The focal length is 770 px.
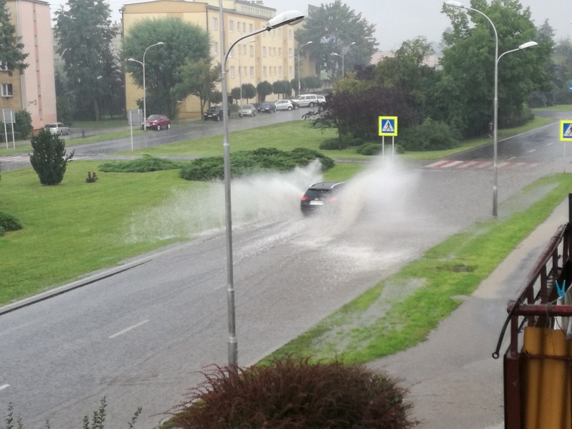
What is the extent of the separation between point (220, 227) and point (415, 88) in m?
36.2

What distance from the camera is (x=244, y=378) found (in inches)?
318

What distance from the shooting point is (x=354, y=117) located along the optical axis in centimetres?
5509

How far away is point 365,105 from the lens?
53781 millimetres

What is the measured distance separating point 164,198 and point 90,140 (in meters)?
31.7

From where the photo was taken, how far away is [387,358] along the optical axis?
13875 millimetres

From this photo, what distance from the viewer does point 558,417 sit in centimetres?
568

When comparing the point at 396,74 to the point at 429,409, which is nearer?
the point at 429,409

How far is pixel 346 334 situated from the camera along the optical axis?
15.2 meters

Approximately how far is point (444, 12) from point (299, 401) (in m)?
54.1

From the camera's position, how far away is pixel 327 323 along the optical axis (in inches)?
629

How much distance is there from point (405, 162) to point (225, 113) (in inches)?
1340

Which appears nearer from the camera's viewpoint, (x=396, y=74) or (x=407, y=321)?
(x=407, y=321)

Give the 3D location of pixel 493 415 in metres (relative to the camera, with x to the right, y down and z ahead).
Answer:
(2.90, 2.82, 10.85)

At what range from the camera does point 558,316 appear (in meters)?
5.63

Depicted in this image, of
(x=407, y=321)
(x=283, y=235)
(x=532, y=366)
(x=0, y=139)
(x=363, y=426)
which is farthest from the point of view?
(x=0, y=139)

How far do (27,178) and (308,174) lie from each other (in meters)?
14.8

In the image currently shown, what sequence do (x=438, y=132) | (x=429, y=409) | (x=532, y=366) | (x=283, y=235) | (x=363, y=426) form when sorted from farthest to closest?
(x=438, y=132), (x=283, y=235), (x=429, y=409), (x=363, y=426), (x=532, y=366)

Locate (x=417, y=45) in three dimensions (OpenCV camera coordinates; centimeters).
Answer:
(1033, -1325, 6066)

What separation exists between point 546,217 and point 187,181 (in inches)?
702

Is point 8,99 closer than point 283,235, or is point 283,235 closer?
point 283,235

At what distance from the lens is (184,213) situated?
30.6 m

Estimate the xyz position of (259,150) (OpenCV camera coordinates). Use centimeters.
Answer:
(-154, -374, 4500)
